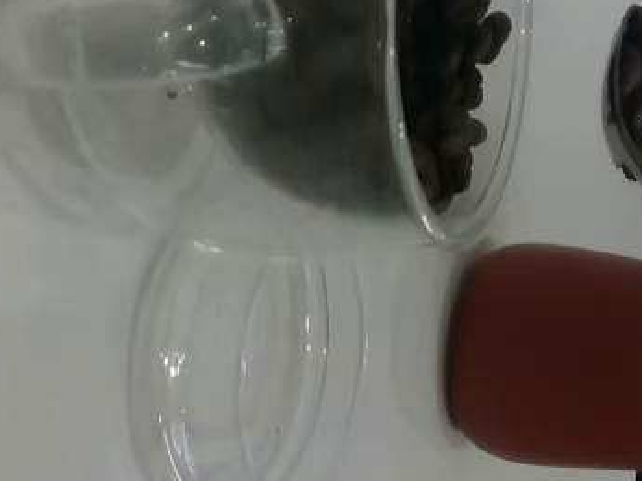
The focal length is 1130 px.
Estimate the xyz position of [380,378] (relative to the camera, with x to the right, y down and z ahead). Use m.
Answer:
(0.021, 0.050, 0.404)

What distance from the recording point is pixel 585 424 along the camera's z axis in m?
0.426

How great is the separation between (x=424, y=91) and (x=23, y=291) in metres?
0.090

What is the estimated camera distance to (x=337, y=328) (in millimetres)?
368

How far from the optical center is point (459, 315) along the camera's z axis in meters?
0.462

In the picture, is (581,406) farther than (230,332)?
Yes

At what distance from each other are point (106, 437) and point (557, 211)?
422 mm

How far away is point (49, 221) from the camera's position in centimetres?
23.8

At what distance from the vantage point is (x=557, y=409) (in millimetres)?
429

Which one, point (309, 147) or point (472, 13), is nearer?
point (309, 147)

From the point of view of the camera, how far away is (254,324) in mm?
318

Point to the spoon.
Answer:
[639, 74]

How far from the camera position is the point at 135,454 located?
271mm

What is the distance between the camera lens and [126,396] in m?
0.266

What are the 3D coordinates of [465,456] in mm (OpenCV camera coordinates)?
(64, 96, 499)

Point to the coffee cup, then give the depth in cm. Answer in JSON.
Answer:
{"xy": [557, 357], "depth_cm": 43.0}

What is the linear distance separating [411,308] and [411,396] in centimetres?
3.5

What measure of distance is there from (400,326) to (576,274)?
0.263ft

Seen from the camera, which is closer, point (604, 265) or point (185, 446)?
point (185, 446)
